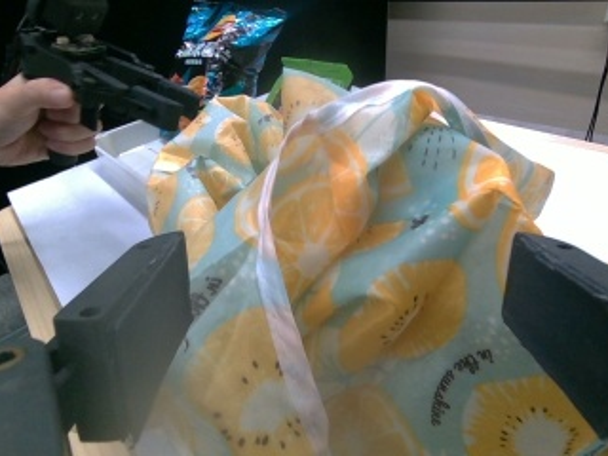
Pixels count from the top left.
The segment joining the surface at 16,297 and the cloth @ 354,249 has a length of 1751 mm.
The segment joining the surface at 289,40 and the surface at 147,308 has a length of 1304 mm.
Seen from the camera, the surface at 289,40 lies further off than the cloth @ 354,249 by about 1110 mm.
